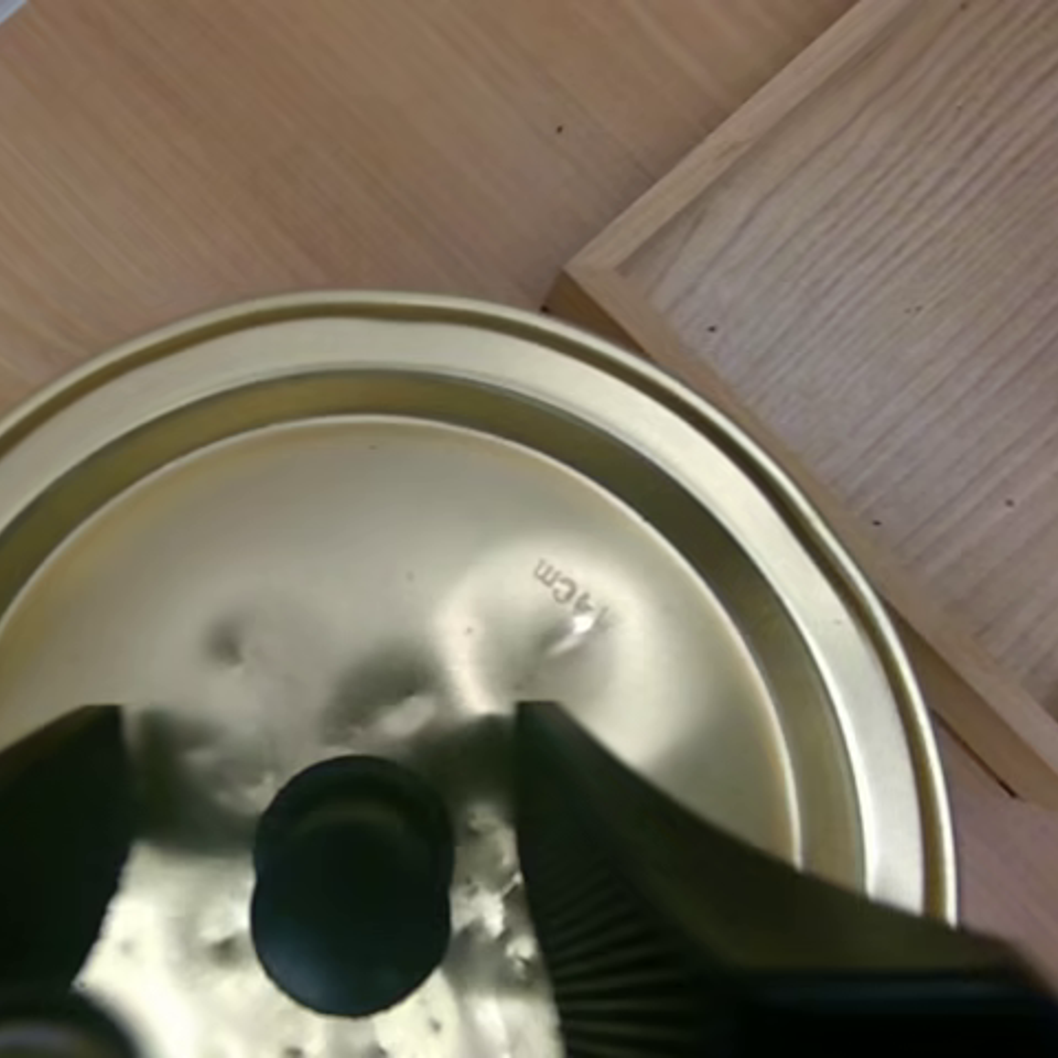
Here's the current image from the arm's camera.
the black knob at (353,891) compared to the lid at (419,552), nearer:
The black knob.
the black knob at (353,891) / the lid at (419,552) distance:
2 inches.
